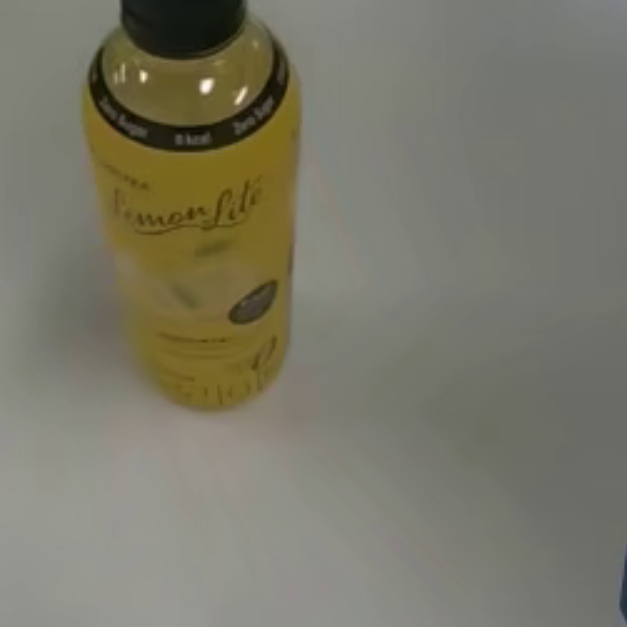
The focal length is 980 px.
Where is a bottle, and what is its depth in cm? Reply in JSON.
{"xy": [193, 131], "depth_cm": 25.7}
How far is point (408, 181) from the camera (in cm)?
45.4
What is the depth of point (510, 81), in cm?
48.5
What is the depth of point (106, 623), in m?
0.355
